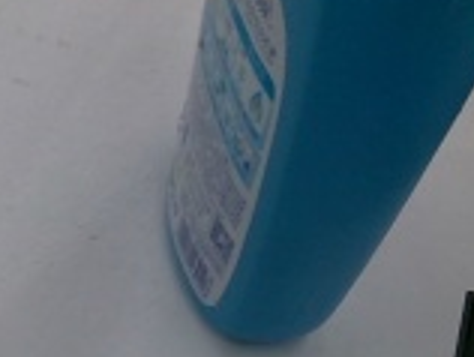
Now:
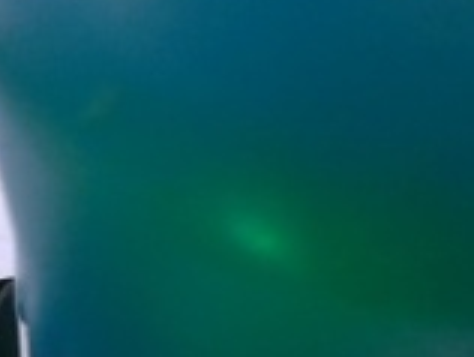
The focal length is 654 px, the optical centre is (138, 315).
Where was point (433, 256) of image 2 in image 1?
out of view
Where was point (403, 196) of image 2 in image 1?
out of view
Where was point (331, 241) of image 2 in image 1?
out of view
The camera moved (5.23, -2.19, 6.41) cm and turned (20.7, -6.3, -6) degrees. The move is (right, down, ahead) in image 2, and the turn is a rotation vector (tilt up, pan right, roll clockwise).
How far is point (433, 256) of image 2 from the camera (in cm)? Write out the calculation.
Match in image 1: out of view, so can't triangulate
Depth by eye ≈ 5.3 cm
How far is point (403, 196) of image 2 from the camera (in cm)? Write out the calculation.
Match in image 1: out of view, so can't triangulate
Depth by eye ≈ 5.2 cm
